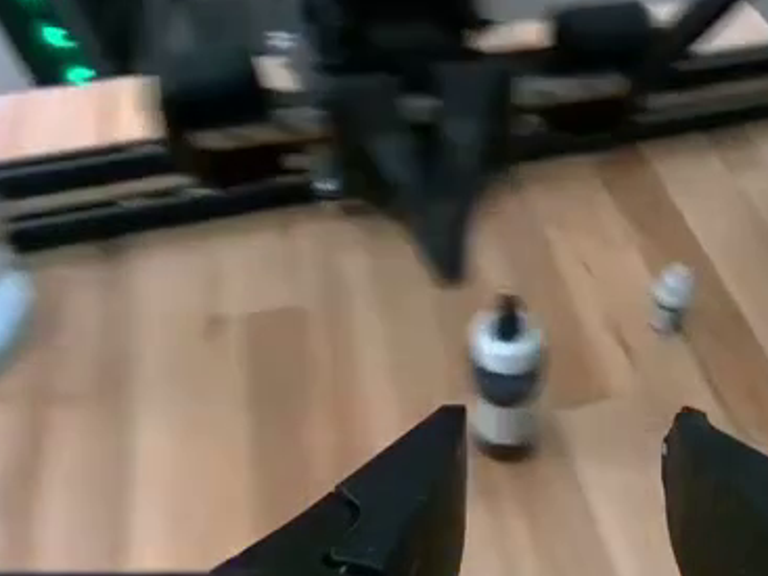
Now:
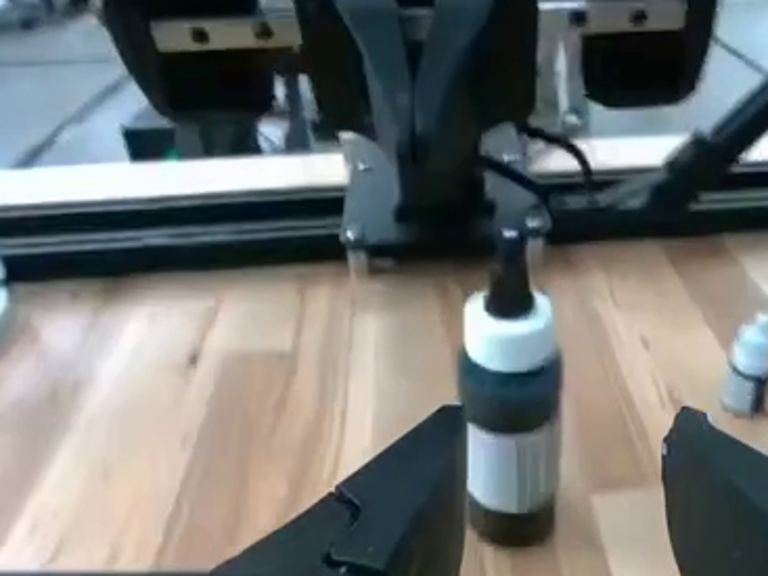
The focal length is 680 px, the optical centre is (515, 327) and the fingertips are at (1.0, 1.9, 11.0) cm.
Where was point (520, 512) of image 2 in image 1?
[513, 443]
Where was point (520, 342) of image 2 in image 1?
[518, 356]
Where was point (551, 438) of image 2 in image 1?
[533, 392]
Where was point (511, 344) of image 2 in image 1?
[511, 358]
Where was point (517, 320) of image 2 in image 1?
[518, 340]
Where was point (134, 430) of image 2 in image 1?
[191, 397]
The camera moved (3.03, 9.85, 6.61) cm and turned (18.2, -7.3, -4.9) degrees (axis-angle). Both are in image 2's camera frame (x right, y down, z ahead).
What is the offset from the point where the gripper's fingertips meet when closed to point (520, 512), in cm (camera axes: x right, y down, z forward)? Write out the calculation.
In image 1: (513, 443)
Lens distortion: small
Corrected for the turn = (513, 443) rotated by (-18.2, 7.3, 4.9) degrees = (584, 692)
Disparity in y = 692 - 512 = 180 px
Pixels from centre = 692 - 327 = 365 px
Depth = (focal length * move down - pixels from centre * move ahead) / disparity = (680 * 9.85 - 365 * 6.61) / 180 = (6698 - 2412.65) / 180 = 4285.35 / 180 = 23.8 cm
Right of the camera = (x - centre x) * depth / focal length = (520 - 515) * 23.8 / 680 = 0.2 cm
Down from the camera = (y - centre y) * depth / focal length = (512 - 327) * 23.8 / 680 = 6.5 cm
Offset = (right, down, depth) - fingertips = (0.2, 6.5, 23.8) - (1.0, 1.9, 11.0) = (-0.8, 4.6, 12.8) cm
If I closed now, would that point be between the fingertips? no
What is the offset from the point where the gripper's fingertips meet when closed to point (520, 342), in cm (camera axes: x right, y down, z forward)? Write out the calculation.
In image 1: (518, 356)
Lens distortion: small
Corrected for the turn = (518, 356) rotated by (-18.2, 7.3, 4.9) degrees = (597, 589)
Disparity in y = 589 - 342 = 247 px
Pixels from centre = 589 - 327 = 262 px
Depth = (focal length * move down - pixels from centre * move ahead) / disparity = (680 * 9.85 - 262 * 6.61) / 247 = (6698 - 1731.82) / 247 = 4966.18 / 247 = 20.1 cm
Right of the camera = (x - centre x) * depth / focal length = (520 - 515) * 20.1 / 680 = 0.1 cm
Down from the camera = (y - centre y) * depth / focal length = (342 - 327) * 20.1 / 680 = 0.4 cm
Offset = (right, down, depth) - fingertips = (0.1, 0.4, 20.1) - (1.0, 1.9, 11.0) = (-0.9, -1.5, 9.1) cm
If I closed now, would that point be between the fingertips? no
